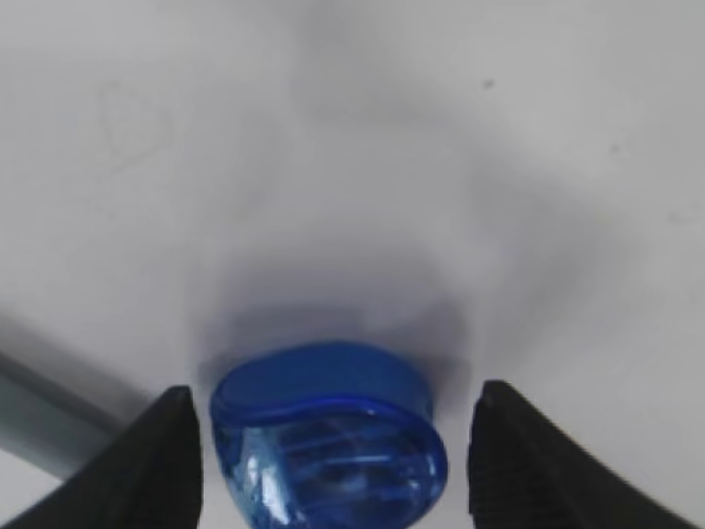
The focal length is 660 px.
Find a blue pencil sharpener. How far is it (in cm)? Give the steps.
Location: (325, 443)
Opposite edges: (223, 472), (433, 421)
Span in the image = √((433 - 223)² + (472 - 421)²) = 216 px
Actual span ≈ 3.6 cm
Depth = focal length × actual span / span in the image = 660 × 3.6 / 216 = 11.0 cm
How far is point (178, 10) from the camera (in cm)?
9.7
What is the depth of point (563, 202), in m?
0.112
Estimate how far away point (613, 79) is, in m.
0.103
